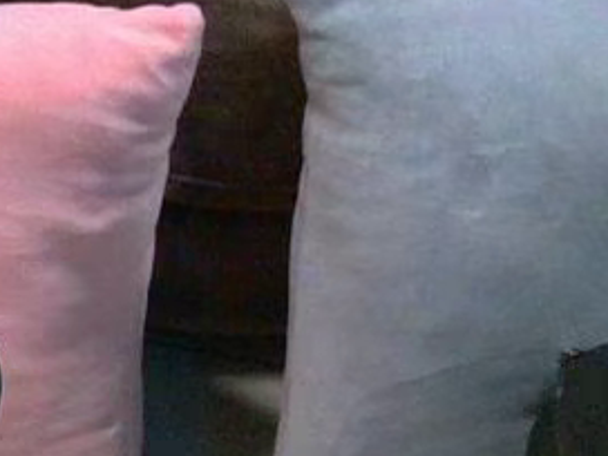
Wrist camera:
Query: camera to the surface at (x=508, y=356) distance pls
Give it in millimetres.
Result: 395 mm
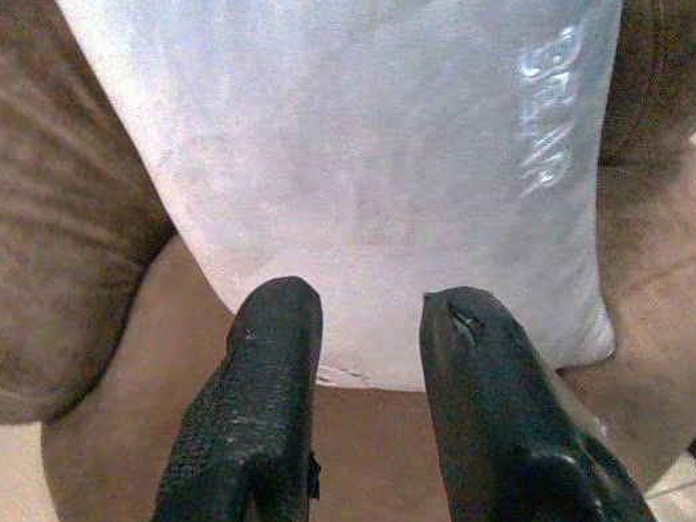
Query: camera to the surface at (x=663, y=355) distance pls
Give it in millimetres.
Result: 463 mm
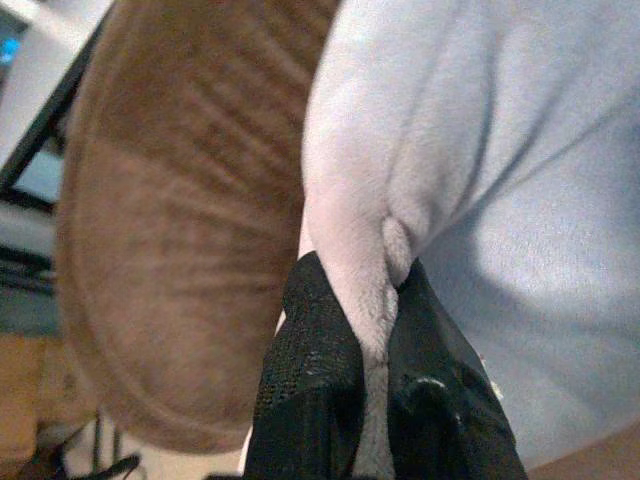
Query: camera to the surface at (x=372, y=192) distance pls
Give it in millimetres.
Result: 73 mm
